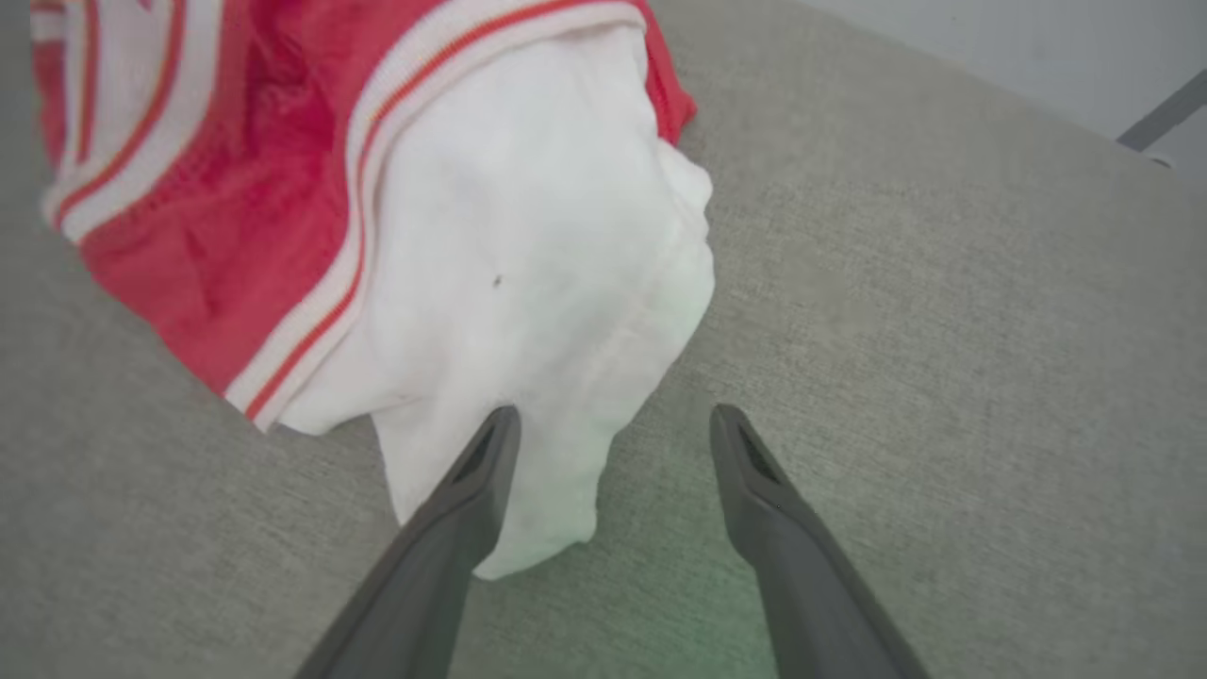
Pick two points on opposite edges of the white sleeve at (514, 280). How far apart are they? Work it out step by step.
Actual size ≈ 7.6 cm
Endpoints: (379, 212), (672, 360)
Size in the image = √((672 − 379)² + (360 − 212)²) = 328 px
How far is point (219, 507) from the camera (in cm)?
13.0
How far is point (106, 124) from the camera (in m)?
0.131
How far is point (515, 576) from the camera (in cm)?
13.0
